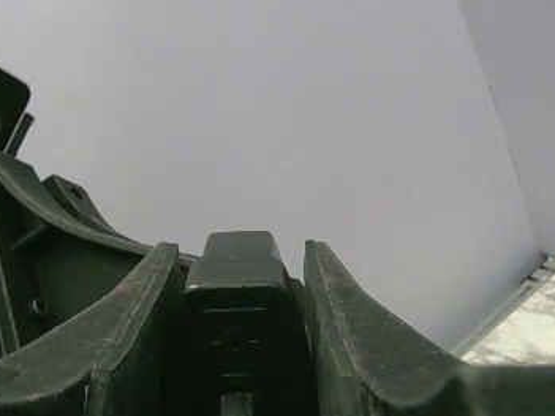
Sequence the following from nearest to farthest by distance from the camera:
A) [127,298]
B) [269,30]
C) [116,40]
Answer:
1. [127,298]
2. [116,40]
3. [269,30]

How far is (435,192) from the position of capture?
86.7 centimetres

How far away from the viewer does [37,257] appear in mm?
197

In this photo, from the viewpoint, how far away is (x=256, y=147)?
28.20 inches

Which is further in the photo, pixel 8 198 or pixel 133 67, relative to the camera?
pixel 133 67

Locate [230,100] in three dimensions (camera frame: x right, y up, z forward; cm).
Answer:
(-5.3, 12.0, 68.9)

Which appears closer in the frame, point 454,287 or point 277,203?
point 277,203

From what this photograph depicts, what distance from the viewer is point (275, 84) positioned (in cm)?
71.5

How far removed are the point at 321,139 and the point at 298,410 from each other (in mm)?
653

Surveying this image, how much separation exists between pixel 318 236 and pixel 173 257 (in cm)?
65.2

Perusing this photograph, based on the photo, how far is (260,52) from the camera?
2.289ft

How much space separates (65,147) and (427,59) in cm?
48.4

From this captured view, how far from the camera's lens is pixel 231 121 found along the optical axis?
69.4 cm

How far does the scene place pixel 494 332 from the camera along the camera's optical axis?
875 mm

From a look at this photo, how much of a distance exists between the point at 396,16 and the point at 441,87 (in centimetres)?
12.4

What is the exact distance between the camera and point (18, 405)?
0.056 metres

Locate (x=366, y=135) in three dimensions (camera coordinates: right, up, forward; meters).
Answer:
(0.113, 0.093, 0.792)

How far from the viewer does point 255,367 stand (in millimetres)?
118

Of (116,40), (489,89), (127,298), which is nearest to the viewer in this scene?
(127,298)

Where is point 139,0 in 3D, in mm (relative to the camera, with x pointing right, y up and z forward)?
(-141, 211, 621)

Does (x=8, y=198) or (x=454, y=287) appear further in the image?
(x=454, y=287)

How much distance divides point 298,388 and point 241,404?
0.011 meters

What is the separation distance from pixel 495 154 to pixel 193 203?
19.00 inches
